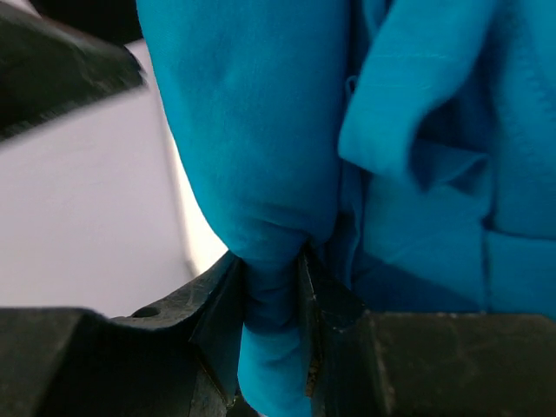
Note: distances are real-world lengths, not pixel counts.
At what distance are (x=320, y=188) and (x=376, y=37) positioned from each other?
0.045 metres

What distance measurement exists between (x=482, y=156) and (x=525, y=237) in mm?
22

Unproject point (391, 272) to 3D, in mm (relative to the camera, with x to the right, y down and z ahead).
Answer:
(34, 21, 110)

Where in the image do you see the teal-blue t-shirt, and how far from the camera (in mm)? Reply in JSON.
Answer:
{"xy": [271, 295], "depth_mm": 125}

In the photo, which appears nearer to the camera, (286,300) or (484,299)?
(484,299)

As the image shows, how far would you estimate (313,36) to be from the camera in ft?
0.303

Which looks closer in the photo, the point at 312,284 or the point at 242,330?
the point at 312,284

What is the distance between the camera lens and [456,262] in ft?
0.307

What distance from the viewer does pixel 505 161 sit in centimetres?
7.9

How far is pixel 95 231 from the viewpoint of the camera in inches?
21.28

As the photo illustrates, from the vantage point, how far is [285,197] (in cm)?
10.8

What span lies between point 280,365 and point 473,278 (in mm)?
83

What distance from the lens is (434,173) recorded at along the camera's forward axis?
3.47 inches

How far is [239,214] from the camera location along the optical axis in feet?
0.365

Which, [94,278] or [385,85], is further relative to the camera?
[94,278]

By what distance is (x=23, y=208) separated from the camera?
1.591 feet

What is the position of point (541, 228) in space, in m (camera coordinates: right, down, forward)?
(0.059, 0.005, 0.077)

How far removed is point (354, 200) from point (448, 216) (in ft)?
0.100
